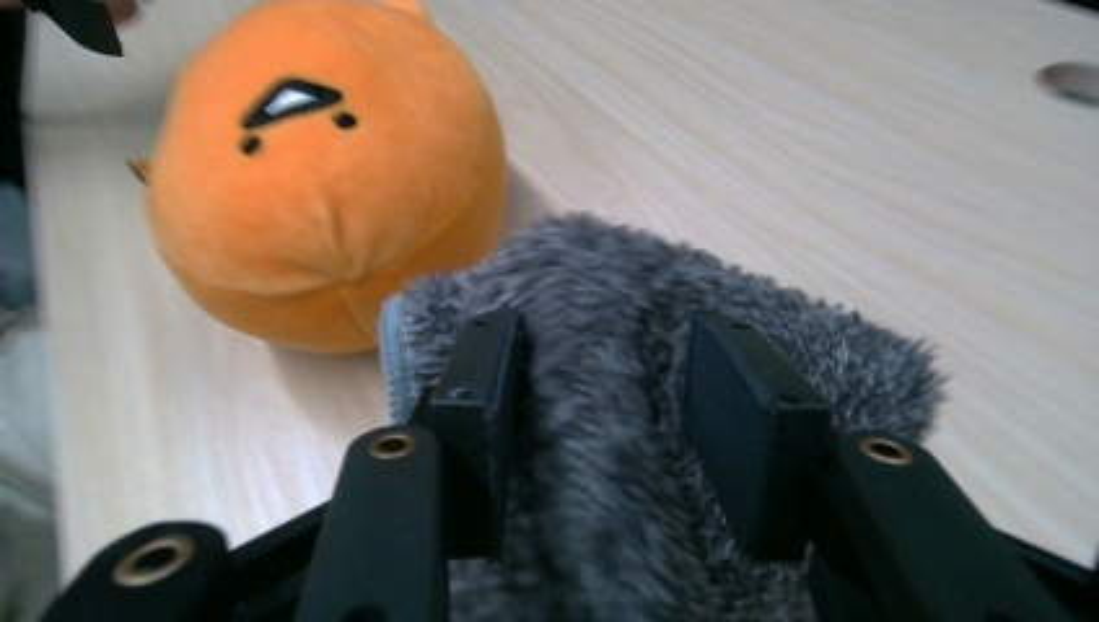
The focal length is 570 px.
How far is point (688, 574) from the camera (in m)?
0.089
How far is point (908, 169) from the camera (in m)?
0.275
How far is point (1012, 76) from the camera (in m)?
0.321
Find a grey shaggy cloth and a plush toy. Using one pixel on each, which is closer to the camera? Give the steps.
Grey shaggy cloth: at (620, 548), depth: about 8.7 cm
Plush toy: at (325, 174), depth: about 16.4 cm
Comparison: 8.7 < 16.4
Closer: grey shaggy cloth
